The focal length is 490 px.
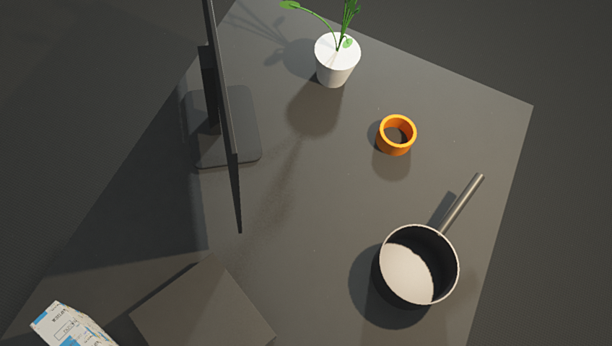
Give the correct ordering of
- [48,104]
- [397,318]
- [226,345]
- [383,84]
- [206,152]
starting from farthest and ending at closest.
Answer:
1. [48,104]
2. [383,84]
3. [206,152]
4. [397,318]
5. [226,345]

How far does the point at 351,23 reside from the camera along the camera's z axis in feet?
8.531

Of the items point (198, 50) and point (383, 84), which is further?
point (383, 84)

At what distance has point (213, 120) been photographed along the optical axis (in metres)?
1.126

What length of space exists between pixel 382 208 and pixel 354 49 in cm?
40.3

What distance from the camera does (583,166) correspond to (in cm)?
237.7

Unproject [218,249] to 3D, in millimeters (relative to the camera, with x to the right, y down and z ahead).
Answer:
(-195, 171, 1088)

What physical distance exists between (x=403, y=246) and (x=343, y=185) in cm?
20.0

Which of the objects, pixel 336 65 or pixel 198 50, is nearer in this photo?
pixel 198 50

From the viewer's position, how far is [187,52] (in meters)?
2.420

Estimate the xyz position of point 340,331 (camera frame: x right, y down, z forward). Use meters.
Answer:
(0.073, 0.338, 1.042)

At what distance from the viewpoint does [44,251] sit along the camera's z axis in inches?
77.17

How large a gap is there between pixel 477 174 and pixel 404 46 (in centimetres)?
162.8

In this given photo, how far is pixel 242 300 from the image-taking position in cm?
99.5

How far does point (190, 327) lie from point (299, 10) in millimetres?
902

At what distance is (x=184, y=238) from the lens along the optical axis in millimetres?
1090

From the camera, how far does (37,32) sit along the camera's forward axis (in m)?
2.380
